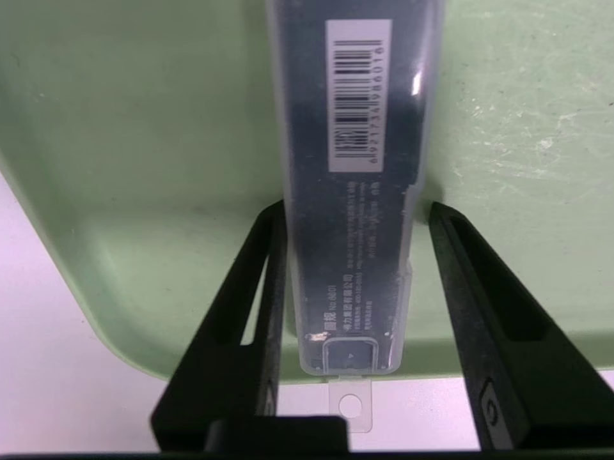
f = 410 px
Give me the direct distance from the case at pixel [355, 128] to the spot at [601, 440]. Answer in centimetres.
It comes to 7.2 centimeters.

Of the spot at [494, 51] and the spot at [505, 391], which one is farther from the camera?
Farther: the spot at [494, 51]

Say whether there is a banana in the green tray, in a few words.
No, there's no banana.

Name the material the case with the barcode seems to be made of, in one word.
Plastic

How far is the case at pixel [355, 128] from me, looking through this camera in centimetres?
Close to 9.2 centimeters.

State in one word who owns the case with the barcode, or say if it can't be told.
Unknown

Need depth of the spot at [177, 27] from the camera. Answer in centimetres.
That's 9.6 centimeters.

